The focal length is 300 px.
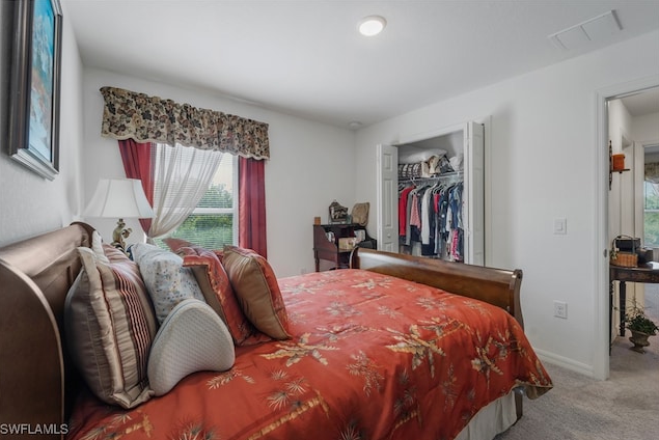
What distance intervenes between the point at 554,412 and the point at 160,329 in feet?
7.49

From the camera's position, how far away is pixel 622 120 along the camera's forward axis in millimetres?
3145

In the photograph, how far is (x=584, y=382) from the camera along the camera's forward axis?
2226 mm

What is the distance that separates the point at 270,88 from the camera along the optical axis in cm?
295

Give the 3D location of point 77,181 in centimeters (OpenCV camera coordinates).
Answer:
(-181, -28, 215)

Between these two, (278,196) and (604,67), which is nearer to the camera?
(604,67)

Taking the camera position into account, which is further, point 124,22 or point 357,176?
point 357,176

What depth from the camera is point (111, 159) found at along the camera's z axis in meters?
2.61

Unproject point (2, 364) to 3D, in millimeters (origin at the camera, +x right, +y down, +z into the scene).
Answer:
(-553, 245, 506)

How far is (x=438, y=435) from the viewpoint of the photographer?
3.71 feet

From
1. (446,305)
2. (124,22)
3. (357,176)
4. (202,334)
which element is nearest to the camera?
(202,334)

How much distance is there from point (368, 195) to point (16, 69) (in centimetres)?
371

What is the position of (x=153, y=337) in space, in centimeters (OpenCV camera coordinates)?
(-53, 36, 91)

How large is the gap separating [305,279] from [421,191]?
2.11 m

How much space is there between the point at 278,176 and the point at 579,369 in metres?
3.37

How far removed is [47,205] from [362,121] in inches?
136

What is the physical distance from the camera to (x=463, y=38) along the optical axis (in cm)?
213

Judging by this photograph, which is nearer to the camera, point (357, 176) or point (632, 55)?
point (632, 55)

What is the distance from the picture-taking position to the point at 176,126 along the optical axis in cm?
286

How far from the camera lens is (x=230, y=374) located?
953 mm

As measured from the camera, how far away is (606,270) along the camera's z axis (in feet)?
7.60

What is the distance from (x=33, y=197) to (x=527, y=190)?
3.29m

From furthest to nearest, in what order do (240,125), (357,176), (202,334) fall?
(357,176) → (240,125) → (202,334)
